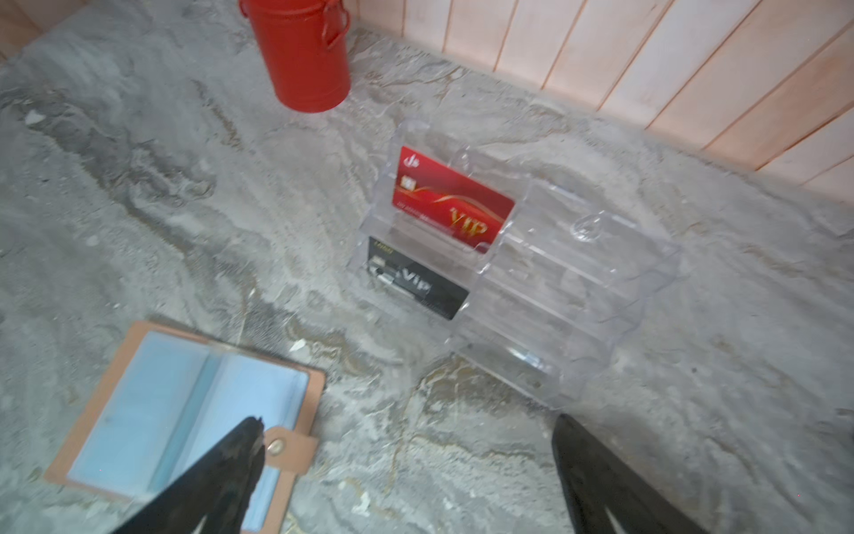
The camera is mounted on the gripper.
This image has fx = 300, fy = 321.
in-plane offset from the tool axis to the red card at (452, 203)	Right by 3.0 centimeters, up by 2.5 centimeters
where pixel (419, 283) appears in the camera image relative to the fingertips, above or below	Above
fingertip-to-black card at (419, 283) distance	15.5 centimeters
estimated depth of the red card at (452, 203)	22.6 centimeters
